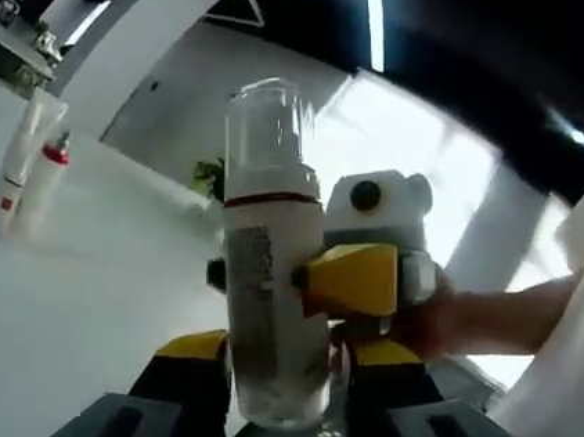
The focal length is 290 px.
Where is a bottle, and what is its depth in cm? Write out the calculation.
Location: (271, 190)
Edge pixels: (225, 257), (320, 251)
Size in the image = √((320 - 225)² + (257 - 251)²) = 95 px
Physical size ≈ 3.2 cm
Distance from the camera = focal length · physical size / size in the image = 290 · 3.2 / 95 = 9.8 cm
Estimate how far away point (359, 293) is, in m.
0.090
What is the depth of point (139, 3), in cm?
191.1
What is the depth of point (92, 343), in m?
0.243
